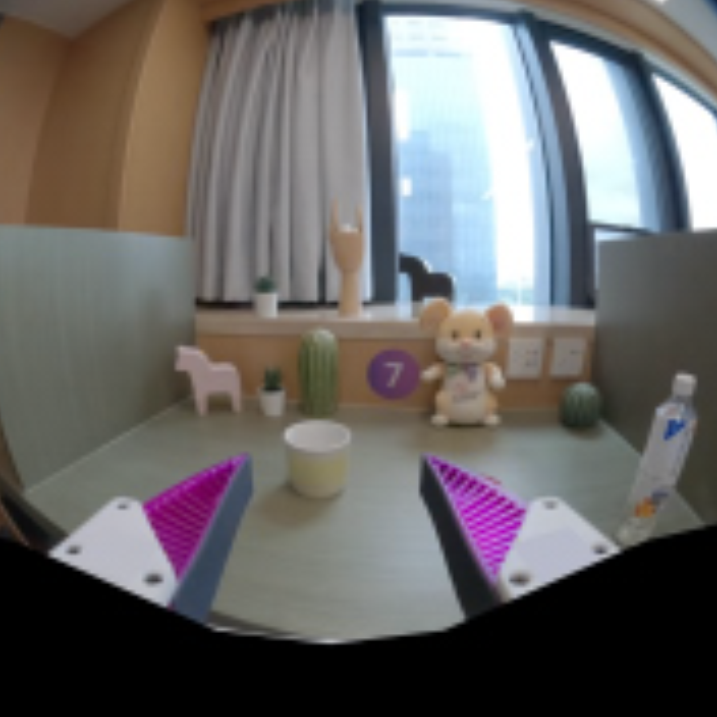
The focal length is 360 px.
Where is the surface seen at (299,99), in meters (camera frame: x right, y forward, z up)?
(-0.185, 0.956, 0.864)

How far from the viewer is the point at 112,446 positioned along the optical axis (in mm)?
543

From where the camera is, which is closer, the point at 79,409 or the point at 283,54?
the point at 79,409

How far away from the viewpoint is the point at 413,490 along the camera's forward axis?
49.5 cm

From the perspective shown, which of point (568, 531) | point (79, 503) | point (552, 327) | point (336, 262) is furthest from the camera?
point (336, 262)

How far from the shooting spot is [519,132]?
3.878 ft

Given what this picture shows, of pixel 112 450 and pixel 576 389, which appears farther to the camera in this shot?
pixel 576 389

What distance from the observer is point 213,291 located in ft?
3.451

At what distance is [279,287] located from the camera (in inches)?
41.95

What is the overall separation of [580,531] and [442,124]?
5.021ft

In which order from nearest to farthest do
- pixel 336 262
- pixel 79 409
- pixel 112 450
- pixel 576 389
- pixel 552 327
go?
1. pixel 79 409
2. pixel 112 450
3. pixel 576 389
4. pixel 552 327
5. pixel 336 262

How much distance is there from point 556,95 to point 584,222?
563mm

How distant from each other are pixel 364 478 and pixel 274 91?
1.205m

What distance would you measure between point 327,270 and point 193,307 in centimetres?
43.8

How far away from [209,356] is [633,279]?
0.993 m

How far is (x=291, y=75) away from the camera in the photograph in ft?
3.074

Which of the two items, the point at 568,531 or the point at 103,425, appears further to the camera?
the point at 103,425

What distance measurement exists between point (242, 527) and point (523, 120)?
1.693 meters

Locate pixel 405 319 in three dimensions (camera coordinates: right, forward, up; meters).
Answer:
(0.105, 0.784, 0.084)

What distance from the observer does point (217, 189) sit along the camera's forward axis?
3.299ft

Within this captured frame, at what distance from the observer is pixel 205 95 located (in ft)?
3.338

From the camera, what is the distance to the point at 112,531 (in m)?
0.075

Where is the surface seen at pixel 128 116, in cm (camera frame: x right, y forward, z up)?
(-71.5, 73.7, 74.4)
